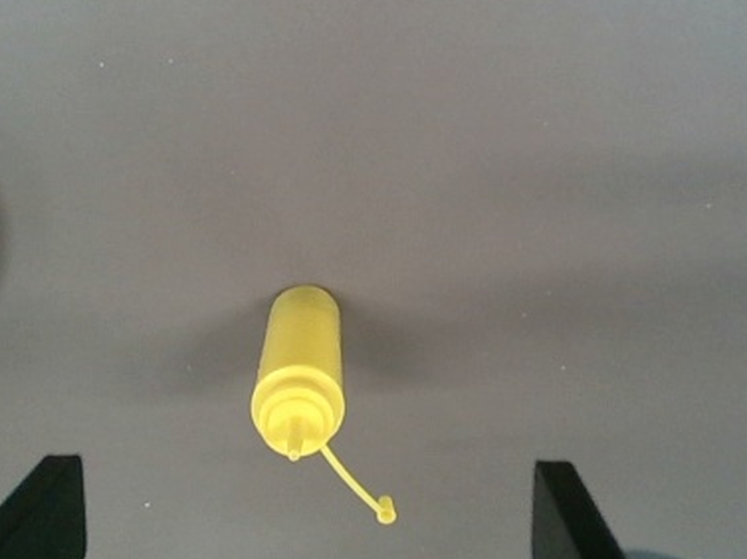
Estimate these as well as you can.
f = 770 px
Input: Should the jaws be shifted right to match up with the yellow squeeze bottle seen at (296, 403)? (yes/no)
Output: no
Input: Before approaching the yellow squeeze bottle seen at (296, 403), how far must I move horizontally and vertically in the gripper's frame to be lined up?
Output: left by 0.8 inches and down by 2.6 inches
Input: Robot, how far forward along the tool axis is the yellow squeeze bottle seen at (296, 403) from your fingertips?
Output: around 8.2 inches
